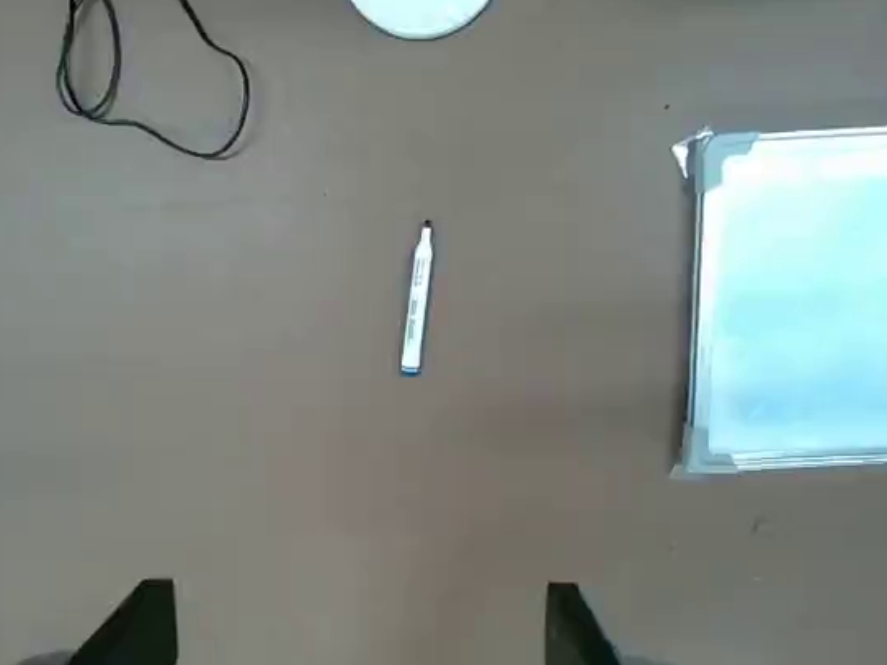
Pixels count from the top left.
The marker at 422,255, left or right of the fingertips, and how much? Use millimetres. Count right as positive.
+22

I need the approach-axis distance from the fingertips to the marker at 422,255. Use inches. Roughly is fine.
17

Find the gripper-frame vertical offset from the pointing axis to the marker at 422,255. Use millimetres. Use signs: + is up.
+114

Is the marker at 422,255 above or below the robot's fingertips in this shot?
above

